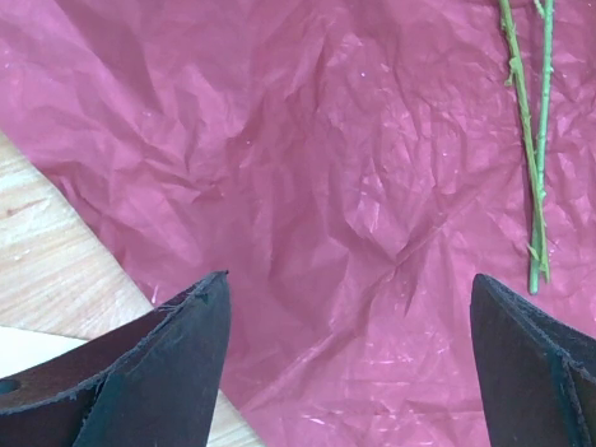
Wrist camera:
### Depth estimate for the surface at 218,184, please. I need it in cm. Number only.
32.0

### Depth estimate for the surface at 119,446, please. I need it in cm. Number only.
8.0

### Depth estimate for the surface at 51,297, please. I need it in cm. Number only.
30.8

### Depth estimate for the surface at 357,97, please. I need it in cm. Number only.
33.0

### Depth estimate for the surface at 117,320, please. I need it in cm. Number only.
30.9

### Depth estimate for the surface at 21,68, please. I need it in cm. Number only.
28.8

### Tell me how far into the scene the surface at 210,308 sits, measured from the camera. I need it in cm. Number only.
12.9

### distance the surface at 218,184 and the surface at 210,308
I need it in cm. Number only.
19.8

